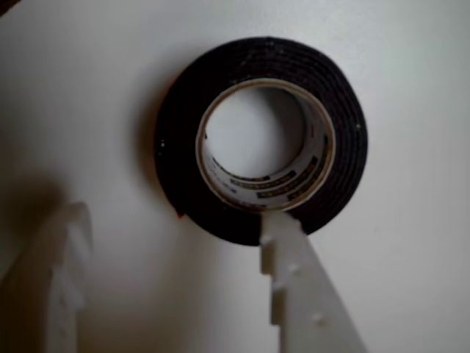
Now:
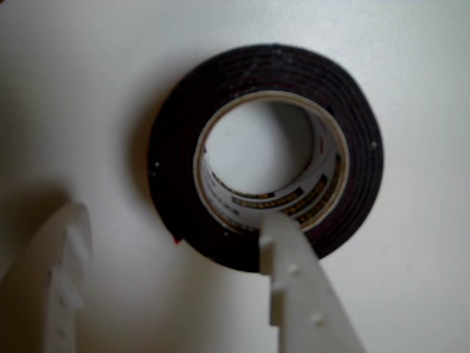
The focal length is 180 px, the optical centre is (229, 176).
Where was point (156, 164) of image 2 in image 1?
moved
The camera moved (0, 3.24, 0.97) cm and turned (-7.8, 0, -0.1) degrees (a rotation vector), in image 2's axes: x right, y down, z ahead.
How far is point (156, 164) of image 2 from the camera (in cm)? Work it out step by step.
In image 1: it moved, so can't triangulate
Depth ≈ 10.0 cm
